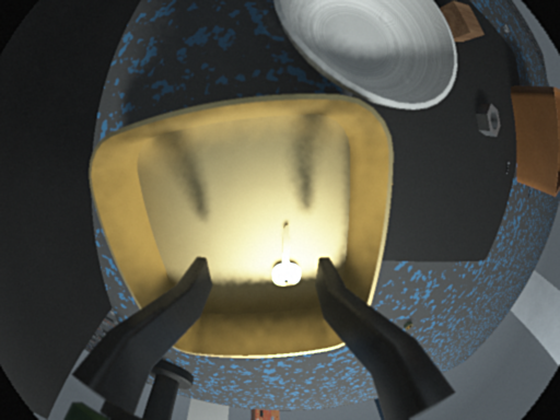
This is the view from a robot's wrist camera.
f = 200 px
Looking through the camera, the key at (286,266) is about 154 mm away.
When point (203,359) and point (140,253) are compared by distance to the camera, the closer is point (140,253).
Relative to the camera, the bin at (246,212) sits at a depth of 140 mm.
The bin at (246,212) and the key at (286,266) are 53 mm apart.
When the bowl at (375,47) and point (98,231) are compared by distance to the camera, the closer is the bowl at (375,47).
